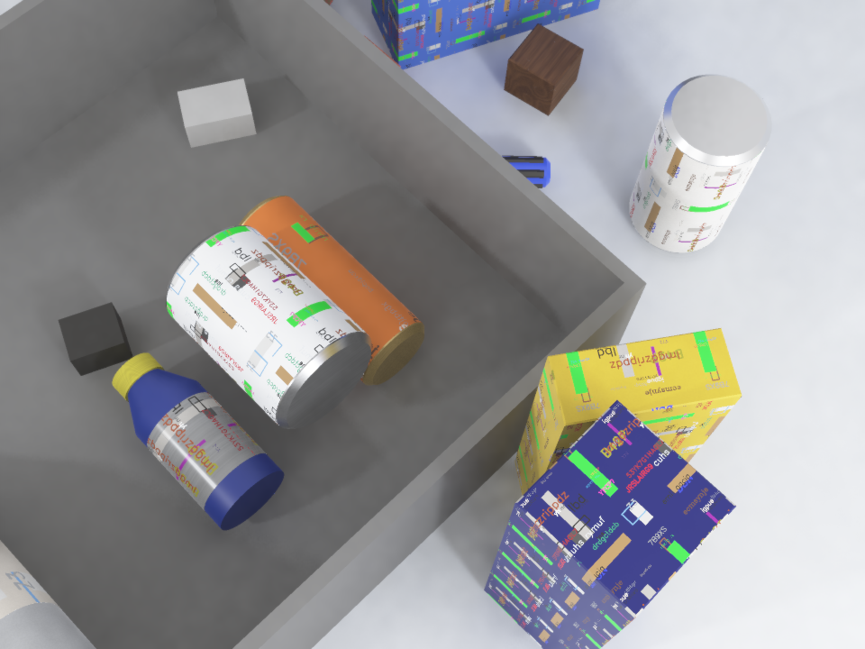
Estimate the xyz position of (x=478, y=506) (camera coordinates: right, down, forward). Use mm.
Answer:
(29, 114, 714)

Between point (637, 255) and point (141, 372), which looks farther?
point (637, 255)

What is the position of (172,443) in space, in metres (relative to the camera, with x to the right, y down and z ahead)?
(-0.154, 0.071, 0.675)

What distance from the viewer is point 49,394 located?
0.733m

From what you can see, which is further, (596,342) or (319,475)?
(319,475)

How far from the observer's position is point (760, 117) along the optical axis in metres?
0.689

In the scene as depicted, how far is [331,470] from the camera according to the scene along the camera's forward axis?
71.8cm

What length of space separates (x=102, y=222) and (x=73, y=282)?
0.158 ft

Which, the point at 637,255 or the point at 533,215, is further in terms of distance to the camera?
the point at 637,255

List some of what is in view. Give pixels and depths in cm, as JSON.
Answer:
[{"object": "can", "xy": [268, 325], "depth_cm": 64.4}, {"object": "cube", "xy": [542, 68], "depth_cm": 80.0}]

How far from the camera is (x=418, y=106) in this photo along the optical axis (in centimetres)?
69.5

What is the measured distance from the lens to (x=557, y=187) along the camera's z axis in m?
0.807

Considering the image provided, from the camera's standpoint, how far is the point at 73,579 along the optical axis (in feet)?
2.254

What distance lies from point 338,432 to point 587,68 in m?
0.336

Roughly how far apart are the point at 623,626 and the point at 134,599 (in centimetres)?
31.7

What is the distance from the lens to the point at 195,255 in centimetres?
66.6

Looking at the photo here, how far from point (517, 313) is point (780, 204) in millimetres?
208

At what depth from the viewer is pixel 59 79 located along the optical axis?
0.775 metres
